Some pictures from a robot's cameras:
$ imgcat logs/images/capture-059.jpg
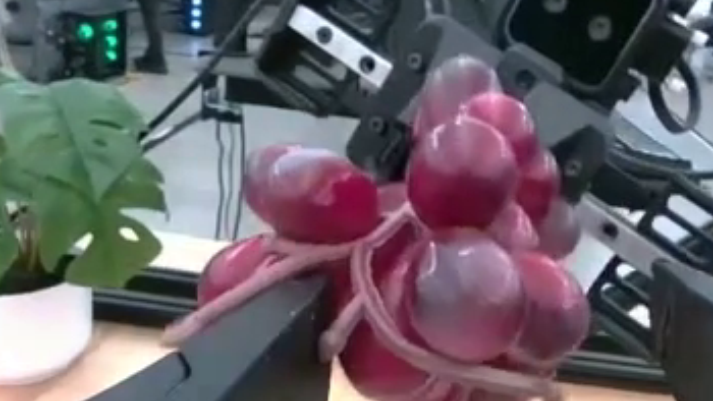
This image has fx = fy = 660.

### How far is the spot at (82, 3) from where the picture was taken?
446.4 cm.

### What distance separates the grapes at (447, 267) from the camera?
9.9 cm.

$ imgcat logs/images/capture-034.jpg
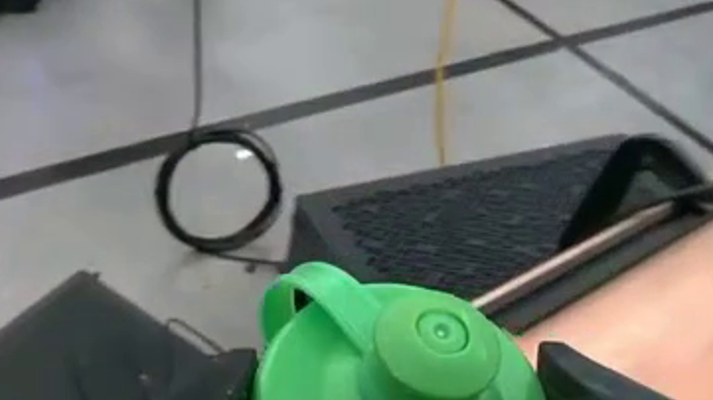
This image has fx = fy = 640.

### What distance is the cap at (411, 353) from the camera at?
8.2 cm.

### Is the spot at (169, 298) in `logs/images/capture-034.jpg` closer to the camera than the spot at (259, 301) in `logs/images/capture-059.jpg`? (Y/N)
N.

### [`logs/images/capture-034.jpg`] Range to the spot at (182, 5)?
220.9 cm.

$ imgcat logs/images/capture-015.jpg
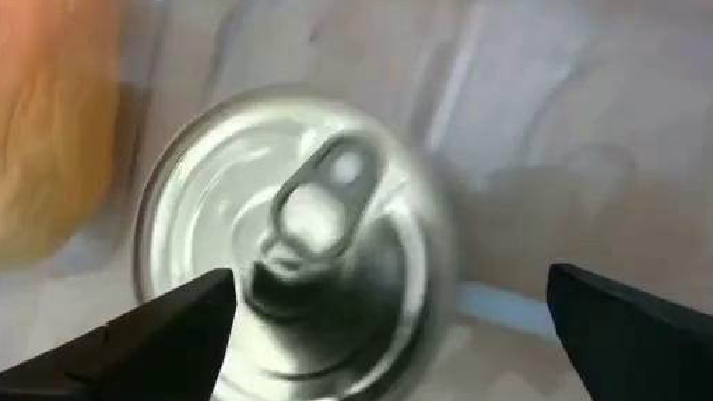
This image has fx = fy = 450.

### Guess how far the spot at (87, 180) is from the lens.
15.7 cm.

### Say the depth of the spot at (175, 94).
17.8 cm.

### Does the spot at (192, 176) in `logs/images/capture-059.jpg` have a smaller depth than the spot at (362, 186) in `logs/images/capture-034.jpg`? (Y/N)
N.

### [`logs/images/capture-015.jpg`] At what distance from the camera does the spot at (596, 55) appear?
12.8 cm.

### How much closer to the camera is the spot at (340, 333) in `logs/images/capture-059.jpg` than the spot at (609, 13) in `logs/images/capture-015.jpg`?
2.5 cm.

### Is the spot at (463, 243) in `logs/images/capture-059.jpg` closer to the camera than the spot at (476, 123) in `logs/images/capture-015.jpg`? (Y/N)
Y.

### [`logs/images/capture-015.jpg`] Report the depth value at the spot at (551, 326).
13.2 cm.

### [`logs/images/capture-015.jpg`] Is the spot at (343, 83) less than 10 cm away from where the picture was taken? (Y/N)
N.

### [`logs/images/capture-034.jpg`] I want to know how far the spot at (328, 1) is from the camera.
241.8 cm.

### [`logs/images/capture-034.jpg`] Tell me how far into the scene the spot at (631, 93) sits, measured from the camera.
233.4 cm.

